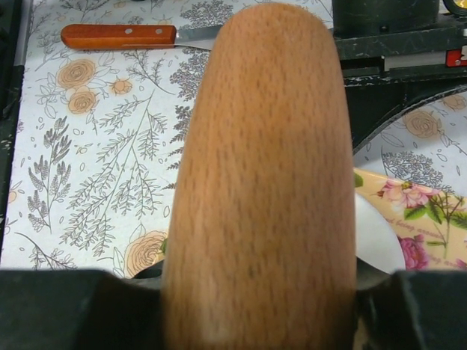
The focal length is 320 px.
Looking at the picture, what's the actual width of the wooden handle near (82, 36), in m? 0.025 metres
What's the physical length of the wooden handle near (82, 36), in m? 0.116 metres
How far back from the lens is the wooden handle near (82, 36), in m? 0.323 metres
